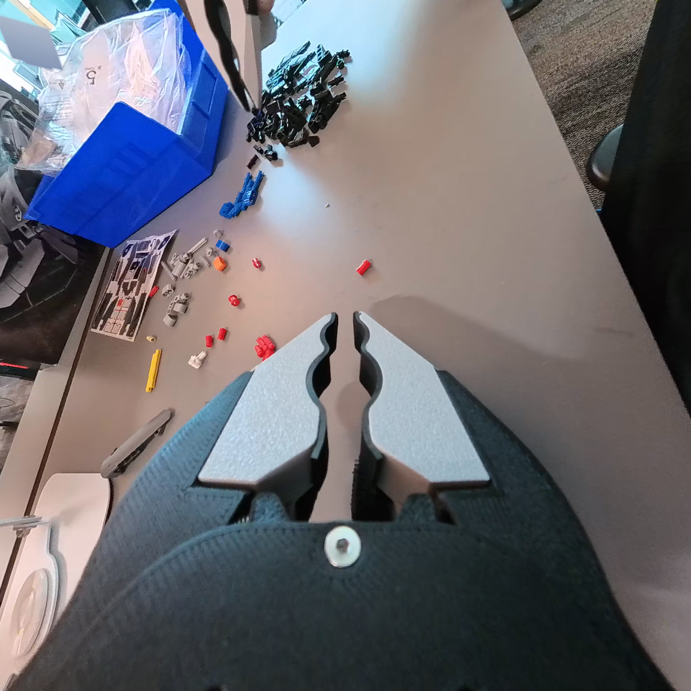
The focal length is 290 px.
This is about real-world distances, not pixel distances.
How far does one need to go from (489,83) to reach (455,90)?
2.2 cm

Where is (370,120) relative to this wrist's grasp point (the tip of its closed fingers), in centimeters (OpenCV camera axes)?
(2.0, -16.7, 8.3)

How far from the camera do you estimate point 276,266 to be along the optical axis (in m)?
0.242

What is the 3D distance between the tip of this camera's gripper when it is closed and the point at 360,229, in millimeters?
86

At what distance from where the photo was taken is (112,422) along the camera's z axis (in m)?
0.309

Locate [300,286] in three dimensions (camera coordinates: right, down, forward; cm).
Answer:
(-3.4, -4.5, 21.9)

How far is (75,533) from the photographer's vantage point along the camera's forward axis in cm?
27.5

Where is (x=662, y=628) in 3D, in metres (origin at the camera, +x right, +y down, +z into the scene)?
(0.096, 0.086, 0.088)

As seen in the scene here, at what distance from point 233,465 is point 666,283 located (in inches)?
6.38

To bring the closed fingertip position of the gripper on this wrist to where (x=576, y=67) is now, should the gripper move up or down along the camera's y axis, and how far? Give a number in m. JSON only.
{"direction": "up", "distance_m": 0.903}

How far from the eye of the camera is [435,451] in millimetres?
69

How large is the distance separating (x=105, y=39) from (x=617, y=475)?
0.648 meters

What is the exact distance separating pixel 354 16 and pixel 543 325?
38.0 centimetres

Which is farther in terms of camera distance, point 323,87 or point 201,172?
point 201,172

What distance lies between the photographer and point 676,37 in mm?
107

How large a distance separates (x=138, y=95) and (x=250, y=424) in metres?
0.487

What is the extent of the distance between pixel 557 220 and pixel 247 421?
16.3 cm

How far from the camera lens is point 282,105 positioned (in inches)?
12.04

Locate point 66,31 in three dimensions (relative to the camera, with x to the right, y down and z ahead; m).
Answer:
(-3.257, -3.656, 3.379)

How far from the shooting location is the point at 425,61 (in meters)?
0.221

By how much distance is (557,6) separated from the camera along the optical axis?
42.19 inches

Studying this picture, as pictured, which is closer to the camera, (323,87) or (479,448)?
(479,448)

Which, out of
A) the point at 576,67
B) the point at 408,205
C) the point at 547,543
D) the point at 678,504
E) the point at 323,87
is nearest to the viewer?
the point at 547,543

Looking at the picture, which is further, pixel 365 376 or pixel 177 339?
pixel 177 339

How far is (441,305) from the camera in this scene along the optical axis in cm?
15.7

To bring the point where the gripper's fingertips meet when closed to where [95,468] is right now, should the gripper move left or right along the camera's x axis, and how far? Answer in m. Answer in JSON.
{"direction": "left", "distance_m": 0.257}

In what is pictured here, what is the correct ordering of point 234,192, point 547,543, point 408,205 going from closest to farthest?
point 547,543 < point 408,205 < point 234,192
